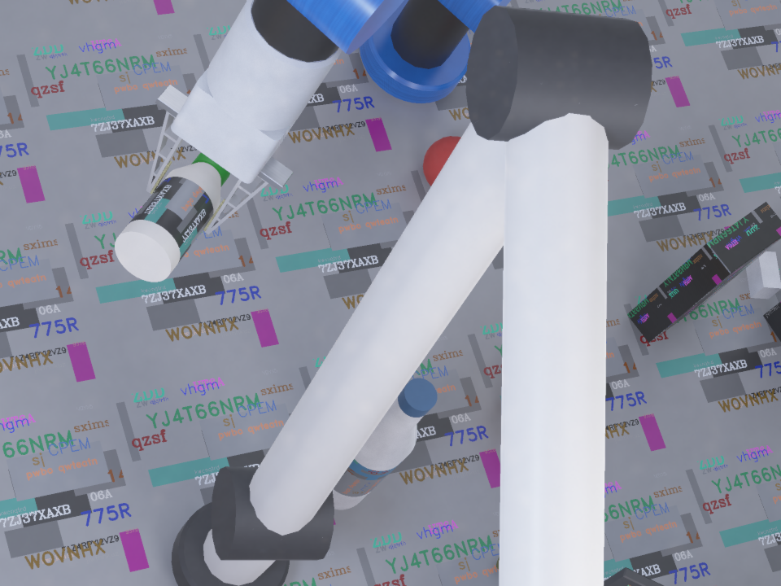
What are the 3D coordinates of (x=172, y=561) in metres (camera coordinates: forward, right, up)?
(1.817, -0.197, -0.244)

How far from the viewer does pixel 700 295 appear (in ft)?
6.536

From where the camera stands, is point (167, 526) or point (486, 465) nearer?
point (167, 526)

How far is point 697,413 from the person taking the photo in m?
2.081

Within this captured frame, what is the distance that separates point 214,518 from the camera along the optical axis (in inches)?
67.90

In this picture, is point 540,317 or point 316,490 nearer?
point 540,317

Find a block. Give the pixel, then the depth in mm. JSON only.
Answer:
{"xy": [764, 276], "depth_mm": 2145}

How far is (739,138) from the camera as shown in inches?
88.45

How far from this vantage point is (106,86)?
6.567 feet

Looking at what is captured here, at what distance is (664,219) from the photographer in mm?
2167

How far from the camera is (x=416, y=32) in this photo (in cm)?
205.1

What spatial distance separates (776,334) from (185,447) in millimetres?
674

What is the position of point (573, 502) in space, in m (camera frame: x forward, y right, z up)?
(1.157, 0.105, -0.121)

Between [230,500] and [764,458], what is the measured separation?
0.663m

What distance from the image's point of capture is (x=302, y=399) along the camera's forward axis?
1554mm

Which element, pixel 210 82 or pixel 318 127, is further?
pixel 318 127

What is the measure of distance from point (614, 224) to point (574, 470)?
100.8 cm

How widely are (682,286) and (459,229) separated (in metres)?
0.757
